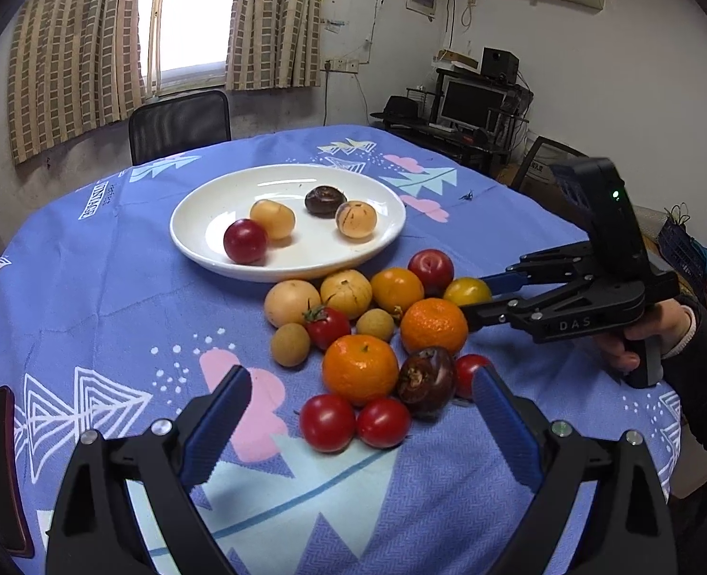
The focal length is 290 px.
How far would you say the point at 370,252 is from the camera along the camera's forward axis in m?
0.237

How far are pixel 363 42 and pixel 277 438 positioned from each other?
1.839 metres

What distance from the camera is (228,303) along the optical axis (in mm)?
227

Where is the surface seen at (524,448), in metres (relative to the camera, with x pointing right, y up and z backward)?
(0.049, -0.047, -0.065)

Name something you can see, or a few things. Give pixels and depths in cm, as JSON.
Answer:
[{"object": "dark brown fruit", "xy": [428, 376], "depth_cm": 15.4}]

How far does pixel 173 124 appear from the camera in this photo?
0.854 metres

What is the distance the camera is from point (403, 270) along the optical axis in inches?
8.97

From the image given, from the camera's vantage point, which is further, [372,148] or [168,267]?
[372,148]

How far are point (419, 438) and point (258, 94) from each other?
1538 mm

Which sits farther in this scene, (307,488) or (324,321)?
(324,321)

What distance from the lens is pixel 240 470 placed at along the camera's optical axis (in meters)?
0.129

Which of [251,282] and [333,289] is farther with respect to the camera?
[251,282]

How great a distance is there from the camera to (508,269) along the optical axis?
229 millimetres

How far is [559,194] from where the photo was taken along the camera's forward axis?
1159 mm

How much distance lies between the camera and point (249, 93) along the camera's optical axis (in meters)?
1.133

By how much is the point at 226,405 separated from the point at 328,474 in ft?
0.262

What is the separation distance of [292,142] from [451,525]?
67.3 cm

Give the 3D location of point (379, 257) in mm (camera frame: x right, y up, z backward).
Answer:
(25, 30, -289)
